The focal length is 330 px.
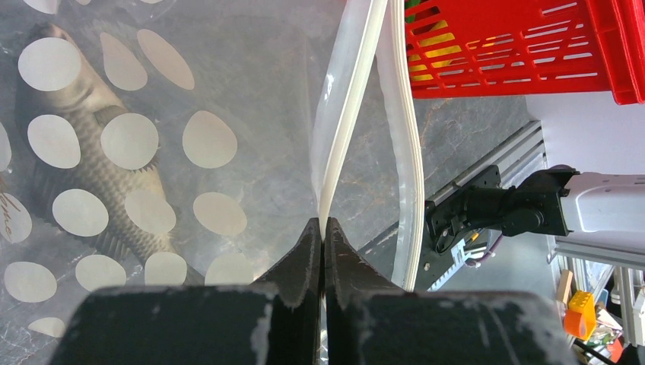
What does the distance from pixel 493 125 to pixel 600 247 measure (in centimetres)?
38.2

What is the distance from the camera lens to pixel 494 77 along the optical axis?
0.33 metres

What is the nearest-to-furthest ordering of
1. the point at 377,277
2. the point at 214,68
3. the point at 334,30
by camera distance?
1. the point at 377,277
2. the point at 214,68
3. the point at 334,30

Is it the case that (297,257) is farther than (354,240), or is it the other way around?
(354,240)

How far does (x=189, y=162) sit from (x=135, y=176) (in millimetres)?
43

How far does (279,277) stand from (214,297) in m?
0.05

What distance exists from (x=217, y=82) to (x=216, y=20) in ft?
0.18

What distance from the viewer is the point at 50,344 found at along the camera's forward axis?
0.23 meters

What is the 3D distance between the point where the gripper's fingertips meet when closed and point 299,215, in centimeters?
19.9

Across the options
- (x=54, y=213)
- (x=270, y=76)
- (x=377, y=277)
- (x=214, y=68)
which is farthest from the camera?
(x=270, y=76)

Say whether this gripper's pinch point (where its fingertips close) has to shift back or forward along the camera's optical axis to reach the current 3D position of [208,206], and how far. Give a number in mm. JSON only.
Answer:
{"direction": "forward", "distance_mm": 142}

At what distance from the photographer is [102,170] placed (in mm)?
244

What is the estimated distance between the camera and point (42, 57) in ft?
0.73

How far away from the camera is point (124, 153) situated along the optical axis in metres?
0.25

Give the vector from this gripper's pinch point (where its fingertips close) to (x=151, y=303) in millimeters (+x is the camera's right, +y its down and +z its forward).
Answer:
(-16, -7, -117)

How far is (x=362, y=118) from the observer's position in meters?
0.39

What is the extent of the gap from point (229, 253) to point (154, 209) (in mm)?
77

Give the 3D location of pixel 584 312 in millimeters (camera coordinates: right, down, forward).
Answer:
(601, 301, 762)

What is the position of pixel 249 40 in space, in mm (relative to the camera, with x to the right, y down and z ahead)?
(-74, -134, 307)

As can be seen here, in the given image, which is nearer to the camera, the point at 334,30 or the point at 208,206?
the point at 208,206

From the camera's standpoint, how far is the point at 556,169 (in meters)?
0.43

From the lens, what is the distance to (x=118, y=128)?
249 mm

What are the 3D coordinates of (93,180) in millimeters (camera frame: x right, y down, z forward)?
(-173, -2, 242)

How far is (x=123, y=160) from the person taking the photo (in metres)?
0.25

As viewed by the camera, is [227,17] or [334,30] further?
[334,30]

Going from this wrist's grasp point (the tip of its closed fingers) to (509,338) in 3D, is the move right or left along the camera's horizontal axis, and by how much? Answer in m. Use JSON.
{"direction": "right", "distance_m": 0.019}

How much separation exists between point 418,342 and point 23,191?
285 mm
